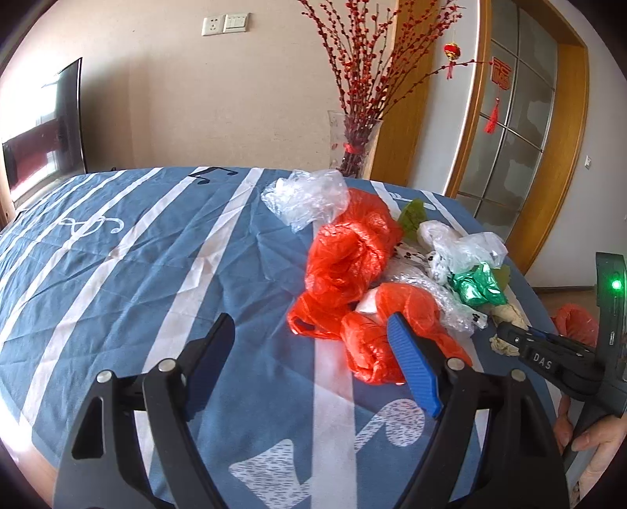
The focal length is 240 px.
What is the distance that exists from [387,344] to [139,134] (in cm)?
112.6

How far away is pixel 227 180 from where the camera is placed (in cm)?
42.5

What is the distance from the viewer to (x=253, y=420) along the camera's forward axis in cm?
12.5

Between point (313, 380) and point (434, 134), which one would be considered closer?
point (313, 380)

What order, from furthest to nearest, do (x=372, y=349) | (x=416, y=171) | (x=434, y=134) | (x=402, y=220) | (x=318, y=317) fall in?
(x=416, y=171)
(x=434, y=134)
(x=402, y=220)
(x=318, y=317)
(x=372, y=349)

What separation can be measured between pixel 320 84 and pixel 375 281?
76.4 centimetres

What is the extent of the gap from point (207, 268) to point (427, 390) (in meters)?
0.226

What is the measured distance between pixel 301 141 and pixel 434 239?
0.724 meters

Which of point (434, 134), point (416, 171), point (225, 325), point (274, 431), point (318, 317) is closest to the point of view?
point (225, 325)

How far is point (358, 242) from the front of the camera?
0.733 ft

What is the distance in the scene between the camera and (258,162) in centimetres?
85.1

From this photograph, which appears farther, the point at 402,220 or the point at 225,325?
the point at 402,220

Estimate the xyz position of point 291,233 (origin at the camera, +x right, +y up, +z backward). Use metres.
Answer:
(-0.025, 0.027, -0.299)

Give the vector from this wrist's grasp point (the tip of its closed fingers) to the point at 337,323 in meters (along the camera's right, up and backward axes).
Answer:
(0.020, -0.018, -0.051)

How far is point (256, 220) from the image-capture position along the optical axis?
316 mm

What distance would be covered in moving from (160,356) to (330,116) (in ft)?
1.808

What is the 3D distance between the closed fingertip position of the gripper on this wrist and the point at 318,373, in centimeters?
5.9

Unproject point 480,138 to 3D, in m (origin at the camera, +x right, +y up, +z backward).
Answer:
(0.951, 0.665, -0.987)

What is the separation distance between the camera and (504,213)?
128.1cm

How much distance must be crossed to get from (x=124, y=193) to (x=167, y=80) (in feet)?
2.045

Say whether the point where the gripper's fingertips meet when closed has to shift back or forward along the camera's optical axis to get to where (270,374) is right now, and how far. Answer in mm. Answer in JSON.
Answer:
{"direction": "forward", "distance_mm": 24}

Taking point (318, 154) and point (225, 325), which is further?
point (318, 154)

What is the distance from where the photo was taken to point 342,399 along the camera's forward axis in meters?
0.145

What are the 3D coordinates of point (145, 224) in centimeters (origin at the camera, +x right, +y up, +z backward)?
(-23.7, 4.5, -28.2)

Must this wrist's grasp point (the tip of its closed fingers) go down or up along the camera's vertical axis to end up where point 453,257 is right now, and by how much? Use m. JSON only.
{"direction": "up", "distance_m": 0.033}

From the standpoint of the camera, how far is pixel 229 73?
2.064 feet

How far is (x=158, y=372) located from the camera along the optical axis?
0.195ft
